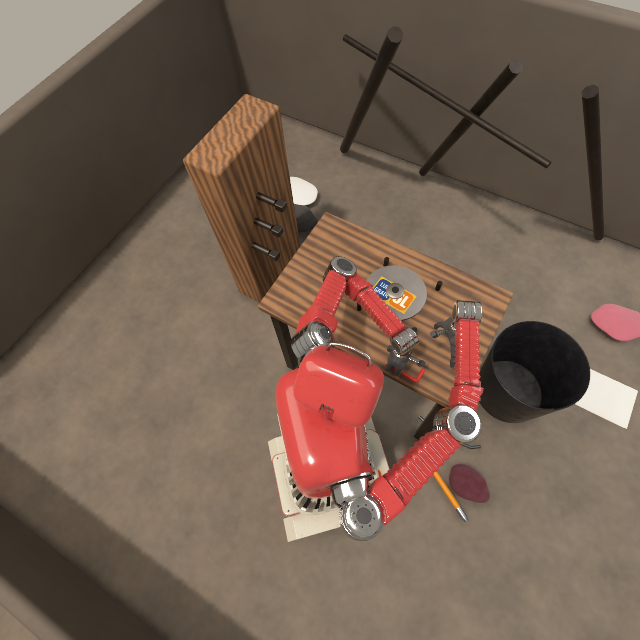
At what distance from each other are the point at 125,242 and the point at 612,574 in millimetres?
3320

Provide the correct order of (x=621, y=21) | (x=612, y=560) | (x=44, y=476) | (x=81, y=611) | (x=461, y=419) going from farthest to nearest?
(x=44, y=476), (x=612, y=560), (x=621, y=21), (x=81, y=611), (x=461, y=419)

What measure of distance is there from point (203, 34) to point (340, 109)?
3.331 ft

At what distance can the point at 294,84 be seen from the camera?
122.95 inches

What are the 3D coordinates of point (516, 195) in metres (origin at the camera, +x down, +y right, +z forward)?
(-0.830, 1.309, 2.897)

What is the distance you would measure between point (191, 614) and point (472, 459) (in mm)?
1545

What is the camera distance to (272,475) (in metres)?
2.265

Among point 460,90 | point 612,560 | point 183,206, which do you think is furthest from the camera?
point 183,206

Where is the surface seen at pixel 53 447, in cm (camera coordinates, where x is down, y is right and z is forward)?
(69.9, -146.0, 238.2)

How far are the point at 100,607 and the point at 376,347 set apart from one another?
5.349 feet

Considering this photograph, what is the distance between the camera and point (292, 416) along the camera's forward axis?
108.8cm

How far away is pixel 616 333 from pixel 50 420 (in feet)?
10.573

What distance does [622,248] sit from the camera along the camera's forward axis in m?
2.768

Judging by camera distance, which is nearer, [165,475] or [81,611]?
[81,611]

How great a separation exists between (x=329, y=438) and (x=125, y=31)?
99.88 inches

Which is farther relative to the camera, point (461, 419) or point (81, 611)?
point (81, 611)

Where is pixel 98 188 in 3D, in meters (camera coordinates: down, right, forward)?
(-0.811, -1.365, 2.681)

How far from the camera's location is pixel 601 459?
7.296 ft

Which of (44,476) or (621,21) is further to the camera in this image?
(44,476)

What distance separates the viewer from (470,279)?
5.997ft

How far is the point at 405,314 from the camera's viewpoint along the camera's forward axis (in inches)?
69.19

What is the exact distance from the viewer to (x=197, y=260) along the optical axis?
2.881 metres

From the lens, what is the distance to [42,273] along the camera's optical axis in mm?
2602
